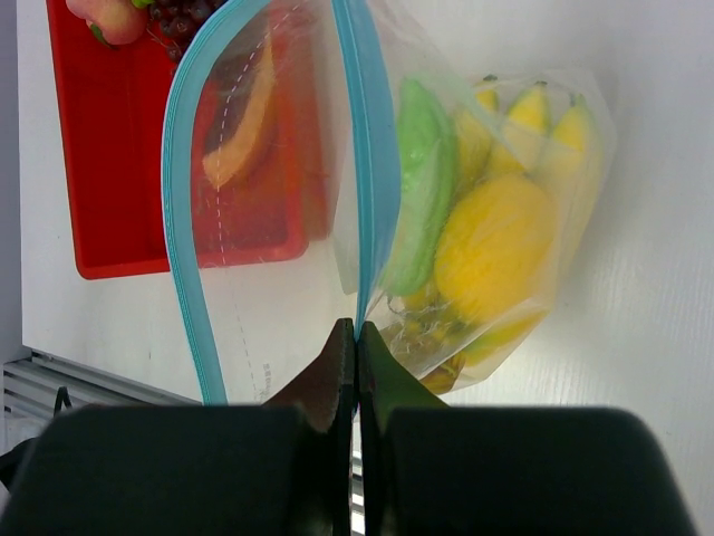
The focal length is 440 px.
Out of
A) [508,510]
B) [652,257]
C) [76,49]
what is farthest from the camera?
[76,49]

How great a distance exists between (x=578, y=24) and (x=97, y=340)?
0.646m

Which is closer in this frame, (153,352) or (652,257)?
(652,257)

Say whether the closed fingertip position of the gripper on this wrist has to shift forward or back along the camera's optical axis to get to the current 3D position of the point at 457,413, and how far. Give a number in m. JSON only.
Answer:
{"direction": "back", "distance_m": 0.115}

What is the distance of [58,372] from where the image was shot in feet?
2.104

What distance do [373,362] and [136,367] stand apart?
0.549 metres

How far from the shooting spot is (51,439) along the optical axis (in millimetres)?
33

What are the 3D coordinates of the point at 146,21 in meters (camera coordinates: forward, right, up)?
(0.480, -0.239, 0.279)

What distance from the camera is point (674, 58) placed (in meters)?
0.294

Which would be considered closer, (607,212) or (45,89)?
(607,212)

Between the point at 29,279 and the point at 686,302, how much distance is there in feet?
2.639

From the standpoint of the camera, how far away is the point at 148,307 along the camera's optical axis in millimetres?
538

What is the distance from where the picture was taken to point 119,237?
1.604ft

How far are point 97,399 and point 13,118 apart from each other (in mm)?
431

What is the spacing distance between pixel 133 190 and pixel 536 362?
46.7cm

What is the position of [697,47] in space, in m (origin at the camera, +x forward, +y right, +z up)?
(0.288, 0.224, 0.150)

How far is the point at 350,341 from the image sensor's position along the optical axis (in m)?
0.122

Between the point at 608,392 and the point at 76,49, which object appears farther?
the point at 76,49

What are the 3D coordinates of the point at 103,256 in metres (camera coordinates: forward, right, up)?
(0.472, -0.281, 0.018)

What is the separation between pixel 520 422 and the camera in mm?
34

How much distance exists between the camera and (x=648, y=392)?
0.316 metres

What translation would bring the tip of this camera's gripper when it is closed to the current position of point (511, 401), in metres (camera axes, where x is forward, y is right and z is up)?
(0.209, 0.125, -0.086)

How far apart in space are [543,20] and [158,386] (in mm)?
557

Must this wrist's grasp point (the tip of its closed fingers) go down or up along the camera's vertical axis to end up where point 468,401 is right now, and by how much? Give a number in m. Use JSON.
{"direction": "down", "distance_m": 0.091}

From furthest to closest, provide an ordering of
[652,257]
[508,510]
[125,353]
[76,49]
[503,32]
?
[125,353] → [76,49] → [503,32] → [652,257] → [508,510]

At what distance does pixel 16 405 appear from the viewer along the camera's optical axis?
2.255 feet

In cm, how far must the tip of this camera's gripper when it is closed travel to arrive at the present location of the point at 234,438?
11.7
